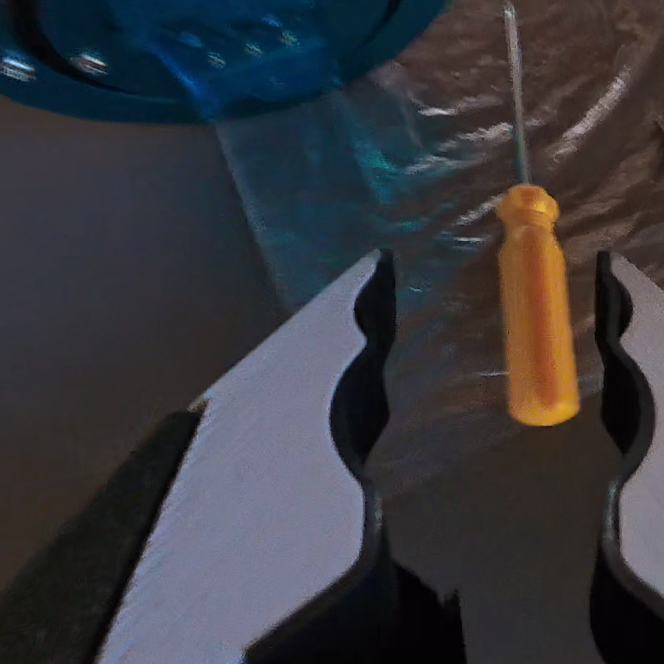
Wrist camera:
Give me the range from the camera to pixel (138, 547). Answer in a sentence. The camera is 81 mm from pixel (138, 547).
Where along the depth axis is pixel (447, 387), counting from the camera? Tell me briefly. Maybe 195 mm.
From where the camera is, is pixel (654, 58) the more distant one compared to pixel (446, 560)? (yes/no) yes
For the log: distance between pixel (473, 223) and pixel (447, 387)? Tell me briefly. Roughly 52 mm in a straight line.
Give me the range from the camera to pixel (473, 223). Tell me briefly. Approximately 208 mm.
